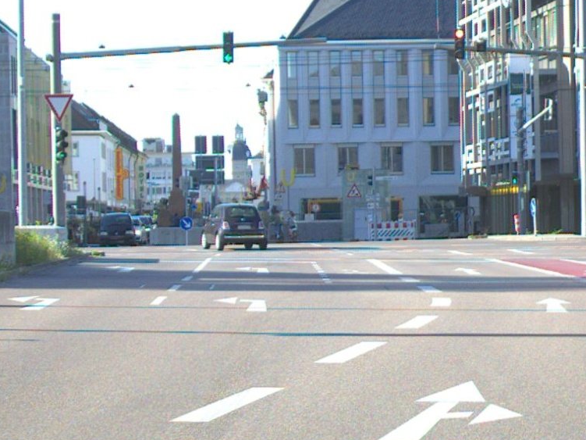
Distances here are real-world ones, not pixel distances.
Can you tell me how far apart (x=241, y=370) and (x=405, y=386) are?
213 cm

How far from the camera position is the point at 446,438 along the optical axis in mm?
15579

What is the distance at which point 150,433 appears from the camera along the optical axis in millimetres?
16023

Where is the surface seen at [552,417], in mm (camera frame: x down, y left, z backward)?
(1250, -1647, -16937)

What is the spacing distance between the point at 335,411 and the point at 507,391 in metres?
2.08

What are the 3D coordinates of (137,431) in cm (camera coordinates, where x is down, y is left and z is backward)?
(126, 93, -1610)

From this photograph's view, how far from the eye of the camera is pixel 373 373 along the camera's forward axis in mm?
20994

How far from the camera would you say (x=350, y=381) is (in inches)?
794

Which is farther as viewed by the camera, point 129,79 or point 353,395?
point 129,79

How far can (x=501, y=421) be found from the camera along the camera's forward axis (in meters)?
16.6

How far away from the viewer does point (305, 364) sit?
72.2ft

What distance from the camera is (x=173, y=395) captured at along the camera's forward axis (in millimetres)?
18655

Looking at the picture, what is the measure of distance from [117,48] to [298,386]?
50.7 m

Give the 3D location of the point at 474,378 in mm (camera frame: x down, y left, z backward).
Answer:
(1200, -1379, -20348)

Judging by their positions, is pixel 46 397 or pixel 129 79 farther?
pixel 129 79

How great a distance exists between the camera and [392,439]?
1567cm

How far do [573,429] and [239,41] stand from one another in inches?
2149

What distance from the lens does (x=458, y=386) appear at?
1952 cm

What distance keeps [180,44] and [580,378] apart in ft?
165

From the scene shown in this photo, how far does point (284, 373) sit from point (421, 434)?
206 inches
